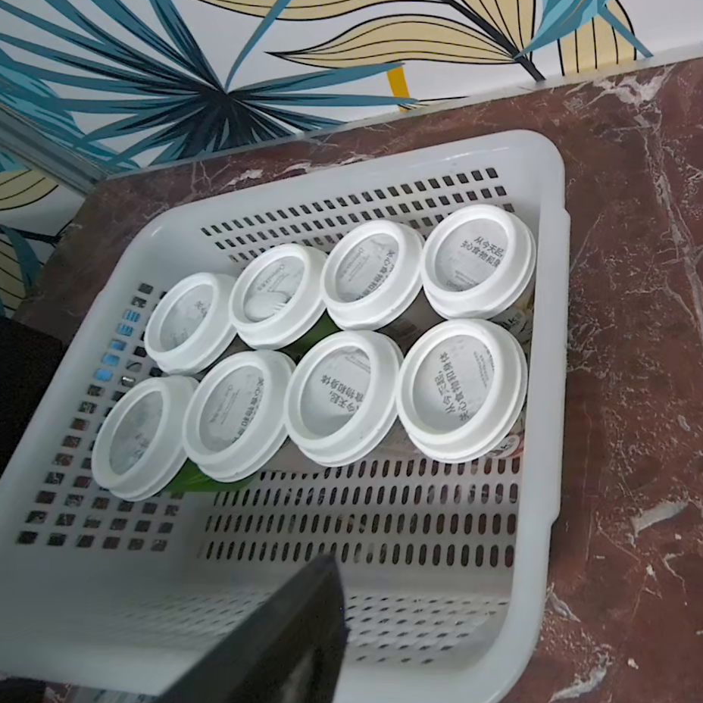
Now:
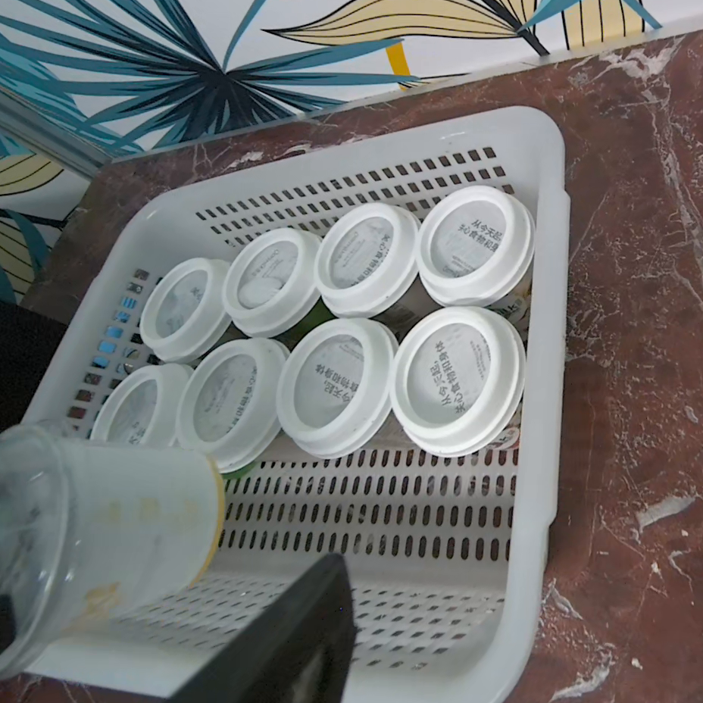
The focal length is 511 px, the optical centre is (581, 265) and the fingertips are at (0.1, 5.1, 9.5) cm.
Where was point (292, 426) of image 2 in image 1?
[299, 435]
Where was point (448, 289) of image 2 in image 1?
[452, 303]
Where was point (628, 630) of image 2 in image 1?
[624, 631]
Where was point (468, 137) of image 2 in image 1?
[471, 158]
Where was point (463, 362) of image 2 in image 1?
[467, 372]
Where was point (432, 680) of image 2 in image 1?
[438, 675]
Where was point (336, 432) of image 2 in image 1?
[342, 440]
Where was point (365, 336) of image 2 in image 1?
[371, 348]
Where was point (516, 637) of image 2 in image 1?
[518, 636]
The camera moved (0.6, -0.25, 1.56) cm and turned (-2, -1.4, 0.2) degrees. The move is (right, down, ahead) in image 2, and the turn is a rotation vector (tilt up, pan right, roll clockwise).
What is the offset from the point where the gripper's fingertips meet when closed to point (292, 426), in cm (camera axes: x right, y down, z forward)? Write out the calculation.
In image 1: (299, 435)
Lens distortion: small
Corrected for the turn = (299, 435) rotated by (2, 1.4, -0.2) degrees = (319, 414)
Parallax in x = 319 - 292 = 27 px
Pixels from centre = 319 - 581 = -262 px
Depth = (focal length * move right - pixels from centre * move ahead) / parallax = (511 * 0.6 - (-262) * 1.56) / 27 = (306.6 - (-408.72)) / 27 = 715.32 / 27 = 26.5 cm
Right of the camera: about -15.0 cm
Down from the camera: about 7.8 cm
From the fingertips = (right, down, depth) - fingertips = (-15.0, 7.8, 26.5) - (0.1, 5.1, 9.5) = (-15.1, 2.7, 17.0) cm
Would the fingertips close on that exact spot? no
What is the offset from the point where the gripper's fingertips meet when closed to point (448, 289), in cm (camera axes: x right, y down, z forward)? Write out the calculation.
In image 1: (452, 303)
Lens distortion: small, but non-square pixels can throw off triangulation
Depth: about 27.9 cm
Right of the camera = (x - centre x) * depth / focal length = (448 - 581) * 27.9 / 511 = -7.3 cm
Down from the camera = (y - centre y) * depth / focal length = (289 - 265) * 27.9 / 511 = 1.3 cm
From the fingertips = (right, down, depth) - fingertips = (-7.3, 1.3, 27.9) - (0.1, 5.1, 9.5) = (-7.4, -3.8, 18.4) cm
Would the fingertips close on that exact spot? no
